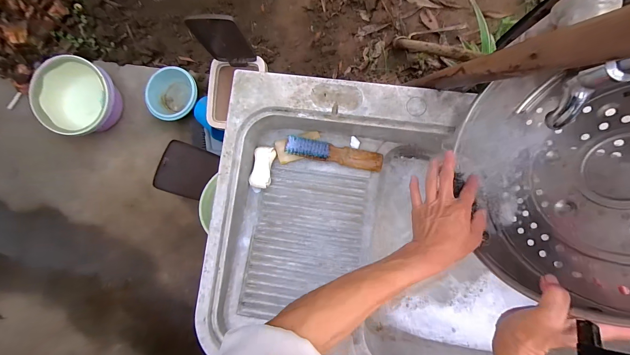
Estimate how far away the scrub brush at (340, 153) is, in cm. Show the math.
Edge pixels: (286, 143), (382, 164)
Real span across the view ≈ 21.4 cm
Apparent span = √((382 − 286)² + (164 − 143)²) = 98 px
Focal length ≈ 260 px
Distance from the camera = focal length × real span ÷ apparent span = 260 × 21.4 ÷ 98 = 56.8 cm
